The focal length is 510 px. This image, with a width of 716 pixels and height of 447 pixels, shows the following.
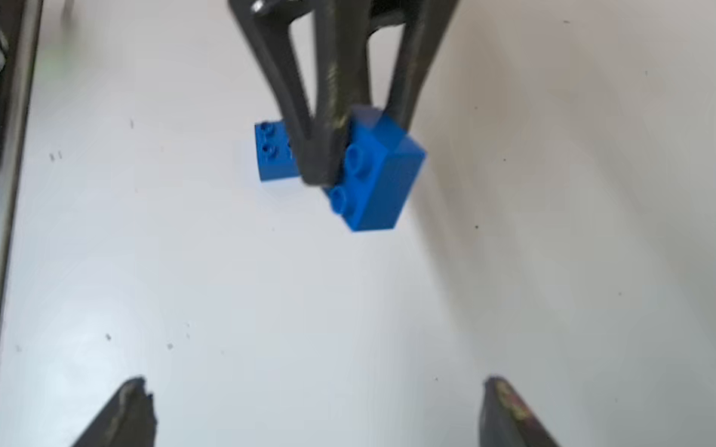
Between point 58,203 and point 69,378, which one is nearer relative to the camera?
point 69,378

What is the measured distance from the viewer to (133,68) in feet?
1.164

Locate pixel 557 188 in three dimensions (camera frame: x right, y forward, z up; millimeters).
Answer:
(129, 344, 24)

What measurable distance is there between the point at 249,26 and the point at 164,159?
181 millimetres

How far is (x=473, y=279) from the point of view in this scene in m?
0.311

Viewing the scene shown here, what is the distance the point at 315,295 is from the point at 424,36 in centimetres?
16.1

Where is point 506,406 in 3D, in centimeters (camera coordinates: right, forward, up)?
(2.5, 9.7, -2.8)

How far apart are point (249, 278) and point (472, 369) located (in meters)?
0.128

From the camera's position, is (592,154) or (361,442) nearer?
(361,442)

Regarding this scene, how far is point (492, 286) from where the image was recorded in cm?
31.0

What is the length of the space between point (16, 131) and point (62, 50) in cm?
7.3

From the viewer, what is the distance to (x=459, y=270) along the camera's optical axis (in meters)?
0.312

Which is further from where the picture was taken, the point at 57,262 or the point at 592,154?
the point at 592,154

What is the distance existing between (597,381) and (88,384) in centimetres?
26.2

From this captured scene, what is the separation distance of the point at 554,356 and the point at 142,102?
11.73 inches

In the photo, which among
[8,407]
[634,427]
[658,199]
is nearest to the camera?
[8,407]

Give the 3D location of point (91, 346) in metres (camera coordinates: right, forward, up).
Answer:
(-0.141, 0.272, -0.059)

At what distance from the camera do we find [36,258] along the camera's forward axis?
0.942ft

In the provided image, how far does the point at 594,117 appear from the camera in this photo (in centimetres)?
37.5

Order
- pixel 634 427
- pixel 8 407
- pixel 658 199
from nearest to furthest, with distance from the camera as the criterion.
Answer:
pixel 8 407 < pixel 634 427 < pixel 658 199

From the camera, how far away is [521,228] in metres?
0.328

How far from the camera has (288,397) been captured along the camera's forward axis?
273 millimetres

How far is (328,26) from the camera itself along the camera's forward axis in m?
0.150
